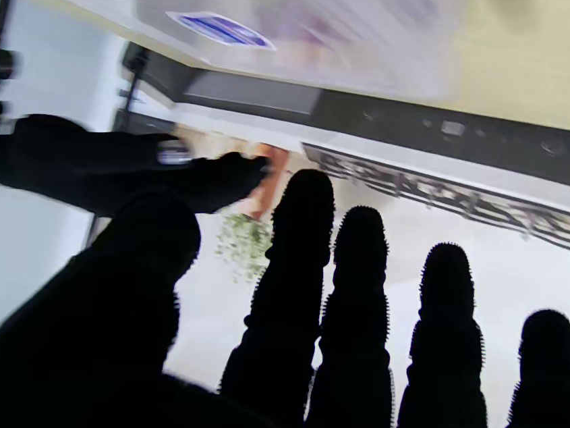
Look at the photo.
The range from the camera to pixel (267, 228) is 69.7 centimetres.
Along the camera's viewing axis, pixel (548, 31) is 23.2 centimetres out.
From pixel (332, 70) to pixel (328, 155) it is 20.6 centimetres.
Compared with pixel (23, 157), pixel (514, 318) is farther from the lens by 19.4 centimetres.
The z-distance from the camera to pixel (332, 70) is 43.4 centimetres.
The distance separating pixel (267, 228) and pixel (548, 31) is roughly 53.0 centimetres.
